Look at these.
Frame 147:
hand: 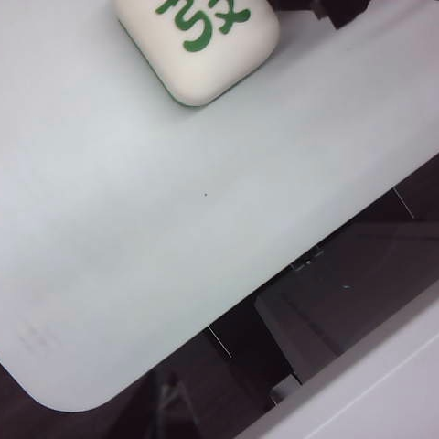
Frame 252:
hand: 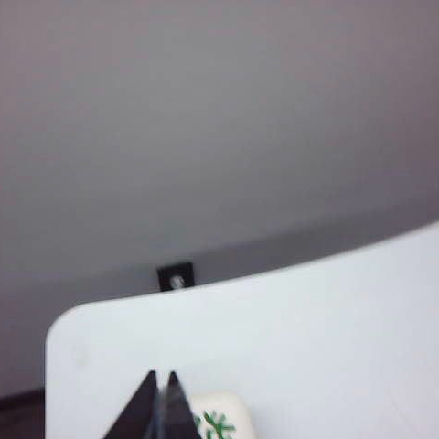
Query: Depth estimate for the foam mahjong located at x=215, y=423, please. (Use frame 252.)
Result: Roughly 13.9 inches from the viewpoint.
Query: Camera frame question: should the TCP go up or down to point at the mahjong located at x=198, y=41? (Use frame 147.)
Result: It's up.
